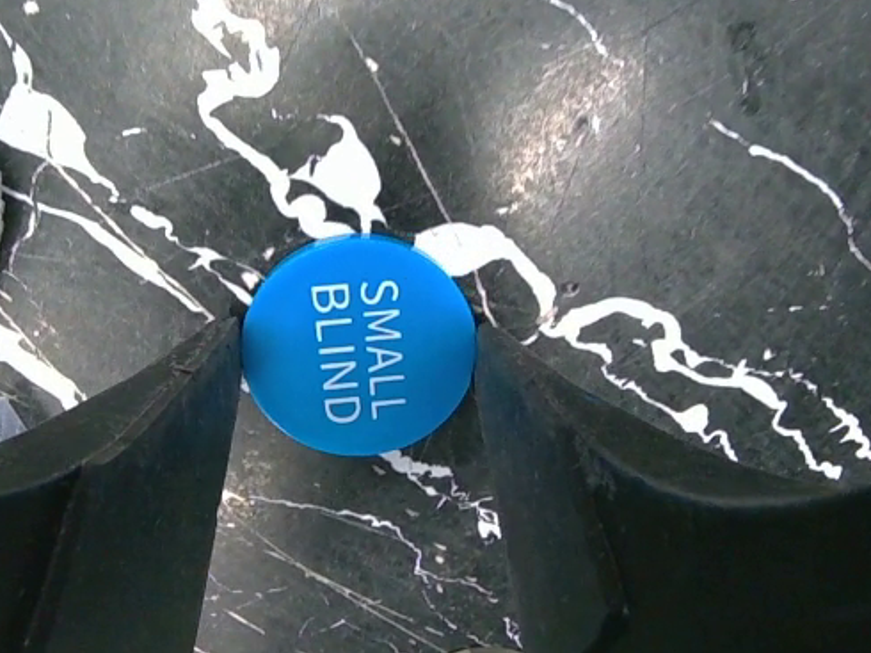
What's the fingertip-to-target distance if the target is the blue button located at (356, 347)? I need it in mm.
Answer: 4 millimetres
